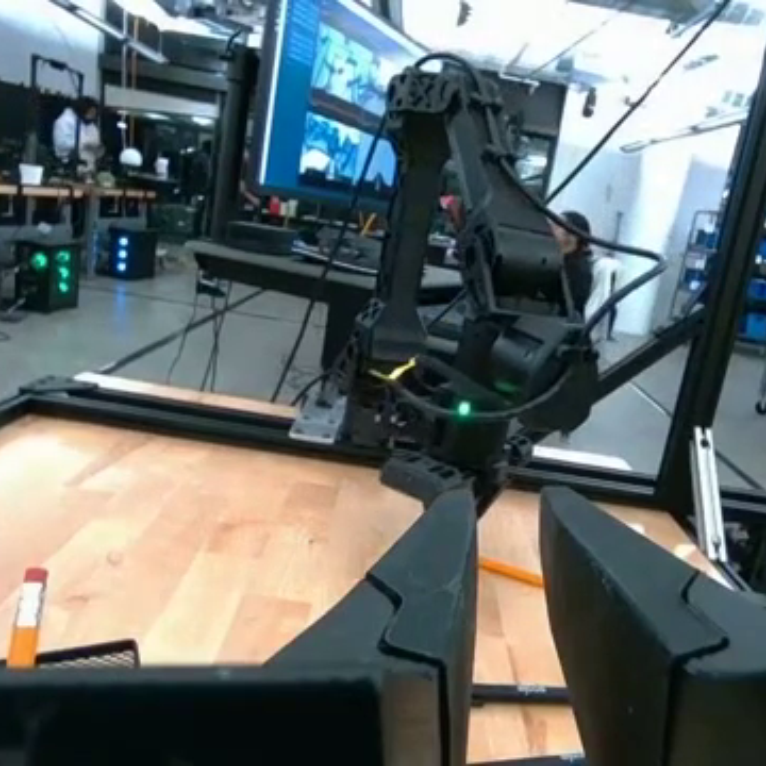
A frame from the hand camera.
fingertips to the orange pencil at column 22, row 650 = 7.8 in
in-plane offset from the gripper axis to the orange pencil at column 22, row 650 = left: 5.8 in / down: 4.0 in
